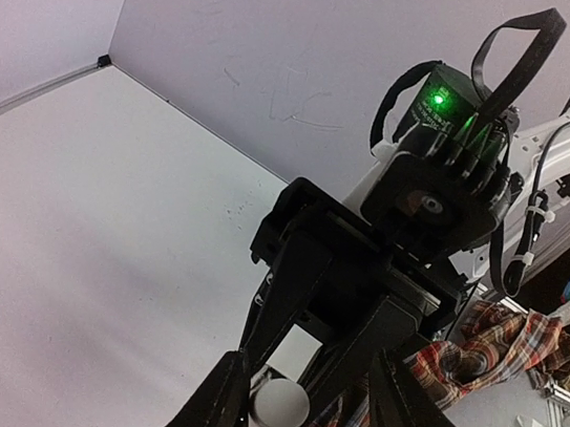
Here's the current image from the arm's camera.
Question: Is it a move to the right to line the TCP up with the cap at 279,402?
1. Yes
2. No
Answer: 2

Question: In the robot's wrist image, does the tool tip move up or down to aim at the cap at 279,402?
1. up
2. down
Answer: 2

